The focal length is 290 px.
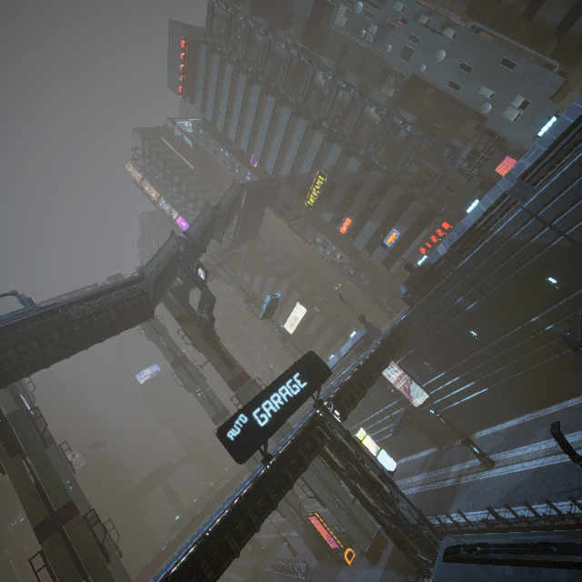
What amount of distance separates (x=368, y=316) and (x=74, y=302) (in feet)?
152

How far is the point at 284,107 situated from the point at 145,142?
150 feet

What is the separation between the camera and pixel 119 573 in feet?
84.0

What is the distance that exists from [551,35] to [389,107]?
13557 mm

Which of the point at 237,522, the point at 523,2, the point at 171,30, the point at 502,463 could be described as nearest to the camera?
the point at 237,522

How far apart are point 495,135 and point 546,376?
885 inches

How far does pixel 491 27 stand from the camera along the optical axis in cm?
2641

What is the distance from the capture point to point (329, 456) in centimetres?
2048

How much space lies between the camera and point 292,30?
36.4 metres

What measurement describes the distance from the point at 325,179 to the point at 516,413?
31543 millimetres

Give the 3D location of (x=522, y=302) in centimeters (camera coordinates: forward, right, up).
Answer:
(2069, 1645, -81)

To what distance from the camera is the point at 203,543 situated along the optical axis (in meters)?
13.1

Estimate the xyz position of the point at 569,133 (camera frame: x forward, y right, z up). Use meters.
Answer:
(16.28, 15.59, 8.83)

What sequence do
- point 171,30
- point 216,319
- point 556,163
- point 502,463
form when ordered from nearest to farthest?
1. point 556,163
2. point 502,463
3. point 171,30
4. point 216,319

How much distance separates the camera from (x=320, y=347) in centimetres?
5519

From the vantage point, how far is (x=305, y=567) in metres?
31.2

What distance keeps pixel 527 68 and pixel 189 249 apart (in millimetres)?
33958

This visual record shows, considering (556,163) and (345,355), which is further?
(345,355)

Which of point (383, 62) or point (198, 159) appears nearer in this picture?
point (383, 62)

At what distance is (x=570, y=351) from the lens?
19766mm

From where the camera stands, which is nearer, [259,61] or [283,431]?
[283,431]

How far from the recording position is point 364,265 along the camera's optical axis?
42.3m

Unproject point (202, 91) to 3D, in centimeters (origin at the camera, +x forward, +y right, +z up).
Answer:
(4644, -1415, 3185)
